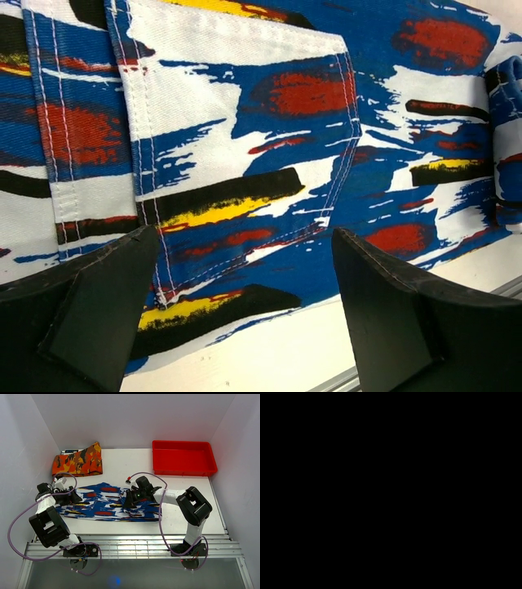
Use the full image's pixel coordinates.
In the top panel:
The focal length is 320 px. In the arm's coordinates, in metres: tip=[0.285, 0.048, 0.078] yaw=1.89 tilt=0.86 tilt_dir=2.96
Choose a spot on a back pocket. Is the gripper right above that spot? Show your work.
Back pocket: at (245, 122)
Going straight down, the gripper lands at: (208, 216)
Error right in the image ≈ 0.020 m
Error up in the image ≈ 0.054 m
Image right, in the arm's axes = (cos(yaw), sin(yaw)) = (cos(1.89), sin(1.89)) = (-0.314, 0.949)
Image up, in the arm's axes = (-sin(yaw), cos(yaw)) = (-0.949, -0.314)
Move = error right × image right + error up × image up = 0.020 × (-0.314, 0.949) + 0.054 × (-0.949, -0.314) = (-0.058, 0.002) m
Goal = tip + move = (0.285, 0.048) + (-0.058, 0.002) = (0.227, 0.050) m
Distance to move = √((-0.058)² + 0.002²) = 0.058 m
Lined up (within 0.02 m)? 0.058 ≥ 0.02, so no
